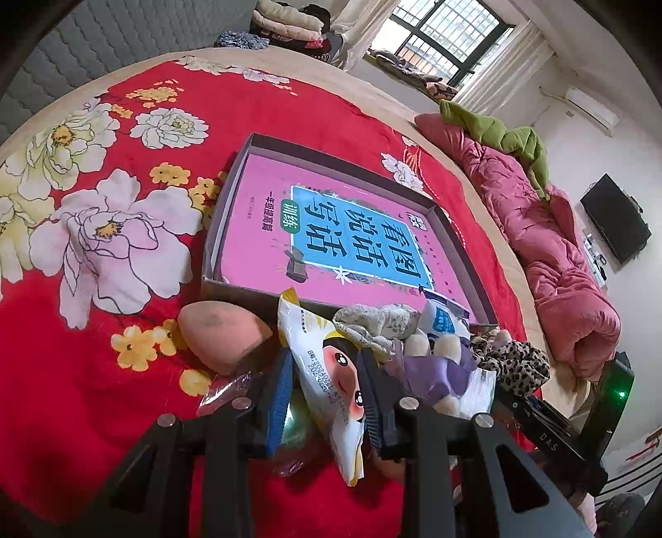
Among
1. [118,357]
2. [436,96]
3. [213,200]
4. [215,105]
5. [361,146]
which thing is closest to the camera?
[118,357]

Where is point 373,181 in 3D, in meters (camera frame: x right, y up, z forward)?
(0.064, 0.153, 0.336)

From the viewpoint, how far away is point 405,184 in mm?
438

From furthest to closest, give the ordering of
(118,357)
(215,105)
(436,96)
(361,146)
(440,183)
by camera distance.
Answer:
(436,96) → (440,183) → (361,146) → (215,105) → (118,357)

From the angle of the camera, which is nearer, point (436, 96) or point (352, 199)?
point (352, 199)

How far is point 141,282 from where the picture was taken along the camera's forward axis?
0.409 feet

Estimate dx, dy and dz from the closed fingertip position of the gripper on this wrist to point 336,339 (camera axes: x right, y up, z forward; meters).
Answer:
(0.005, 0.009, 0.000)

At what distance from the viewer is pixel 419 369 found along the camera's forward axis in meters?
0.138

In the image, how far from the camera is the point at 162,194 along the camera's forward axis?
17.4cm

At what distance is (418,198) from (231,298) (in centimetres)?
33.5

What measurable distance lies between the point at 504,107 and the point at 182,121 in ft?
11.642

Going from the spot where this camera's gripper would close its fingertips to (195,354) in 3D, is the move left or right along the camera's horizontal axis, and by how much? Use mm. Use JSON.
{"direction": "left", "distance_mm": 74}

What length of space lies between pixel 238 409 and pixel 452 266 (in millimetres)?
333

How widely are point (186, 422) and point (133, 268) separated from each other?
0.111m

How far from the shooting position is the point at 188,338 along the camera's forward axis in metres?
0.121

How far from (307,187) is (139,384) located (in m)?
0.260

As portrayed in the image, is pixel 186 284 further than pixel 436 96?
No

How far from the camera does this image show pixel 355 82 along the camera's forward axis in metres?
1.049

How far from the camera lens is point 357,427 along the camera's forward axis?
0.100 metres

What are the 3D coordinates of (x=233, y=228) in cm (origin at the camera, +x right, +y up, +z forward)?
(-7.8, 5.0, 19.4)

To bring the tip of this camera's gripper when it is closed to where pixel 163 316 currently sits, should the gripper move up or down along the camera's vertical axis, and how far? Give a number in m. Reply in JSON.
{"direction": "up", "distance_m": 0.019}

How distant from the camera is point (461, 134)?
828 millimetres

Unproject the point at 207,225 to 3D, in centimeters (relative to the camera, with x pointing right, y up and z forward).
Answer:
(-9.8, 5.1, 18.4)

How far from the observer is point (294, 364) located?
0.108m

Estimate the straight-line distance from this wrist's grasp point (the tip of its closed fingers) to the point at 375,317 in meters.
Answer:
0.039

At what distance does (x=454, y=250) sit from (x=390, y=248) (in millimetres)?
120

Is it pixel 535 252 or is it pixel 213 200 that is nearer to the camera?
pixel 213 200
